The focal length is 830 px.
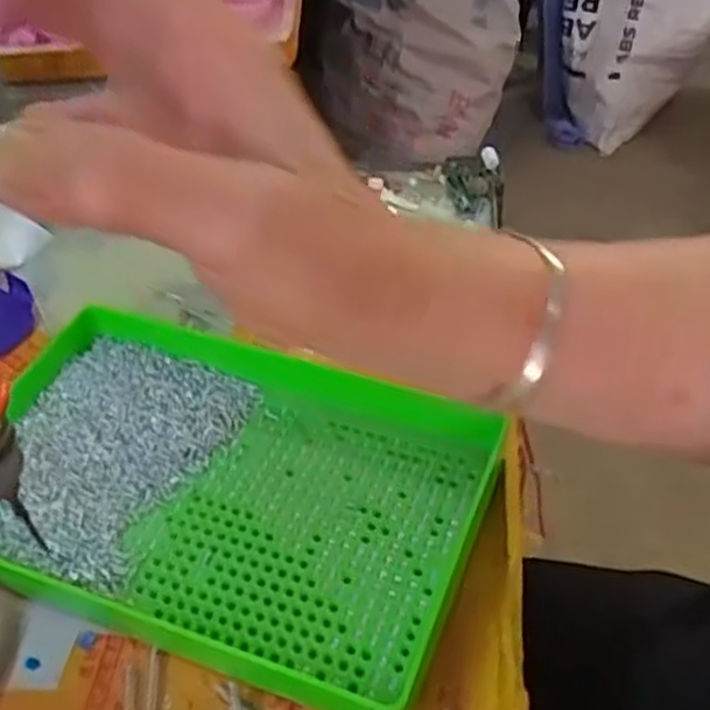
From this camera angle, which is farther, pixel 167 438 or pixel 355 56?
pixel 355 56

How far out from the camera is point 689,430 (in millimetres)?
311

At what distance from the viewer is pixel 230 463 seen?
1.372ft

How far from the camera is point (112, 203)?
18.5 cm

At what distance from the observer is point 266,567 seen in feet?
1.239

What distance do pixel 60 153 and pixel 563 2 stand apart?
1.667 meters

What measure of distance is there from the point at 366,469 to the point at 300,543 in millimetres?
49

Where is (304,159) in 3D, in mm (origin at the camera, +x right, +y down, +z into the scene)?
(-13, -50, 212)

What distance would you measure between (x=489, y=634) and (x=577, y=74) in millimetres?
1640

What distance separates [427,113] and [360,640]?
136.9 centimetres

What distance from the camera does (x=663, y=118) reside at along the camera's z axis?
6.478 ft

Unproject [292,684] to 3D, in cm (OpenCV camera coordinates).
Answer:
(-2.5, 13.4, 34.7)

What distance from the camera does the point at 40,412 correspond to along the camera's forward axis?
43.9cm

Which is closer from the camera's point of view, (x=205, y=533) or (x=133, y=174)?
(x=133, y=174)

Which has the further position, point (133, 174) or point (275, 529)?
point (275, 529)

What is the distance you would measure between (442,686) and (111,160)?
26.1 centimetres

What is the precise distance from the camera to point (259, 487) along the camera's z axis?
1.336ft

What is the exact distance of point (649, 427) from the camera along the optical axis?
30.9 centimetres

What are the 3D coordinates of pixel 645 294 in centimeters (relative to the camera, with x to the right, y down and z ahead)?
(10.4, -2.2, 29.3)

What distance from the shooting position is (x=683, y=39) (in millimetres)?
1698

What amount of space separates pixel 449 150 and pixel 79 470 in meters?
1.360

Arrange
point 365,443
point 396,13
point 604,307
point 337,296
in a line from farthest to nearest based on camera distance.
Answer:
point 396,13 → point 365,443 → point 604,307 → point 337,296

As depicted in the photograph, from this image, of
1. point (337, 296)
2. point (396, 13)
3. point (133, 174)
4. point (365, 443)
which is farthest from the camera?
point (396, 13)
